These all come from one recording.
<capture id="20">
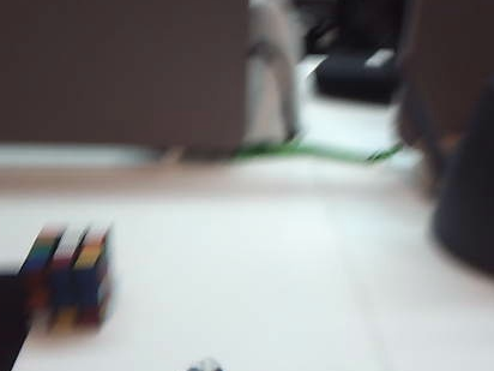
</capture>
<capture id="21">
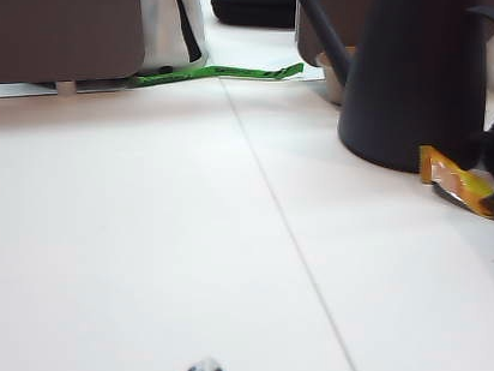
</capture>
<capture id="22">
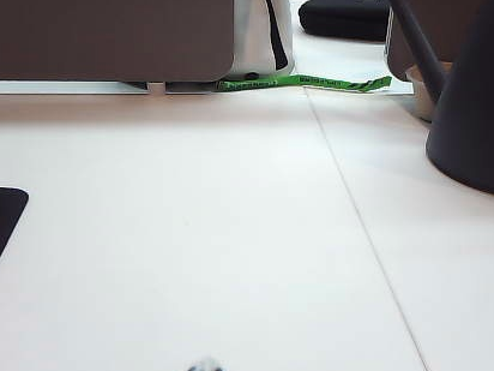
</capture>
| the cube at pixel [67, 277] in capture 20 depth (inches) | 17 |
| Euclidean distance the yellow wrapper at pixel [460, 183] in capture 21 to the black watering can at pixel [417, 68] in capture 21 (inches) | 4 |
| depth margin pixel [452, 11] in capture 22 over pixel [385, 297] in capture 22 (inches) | 11 |
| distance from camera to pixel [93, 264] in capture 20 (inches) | 17 |
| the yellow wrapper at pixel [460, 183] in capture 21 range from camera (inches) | 19 |
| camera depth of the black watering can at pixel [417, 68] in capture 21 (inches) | 19 |
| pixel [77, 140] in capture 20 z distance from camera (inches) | 29 |
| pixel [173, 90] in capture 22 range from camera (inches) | 29 |
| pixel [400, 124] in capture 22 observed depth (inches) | 25 |
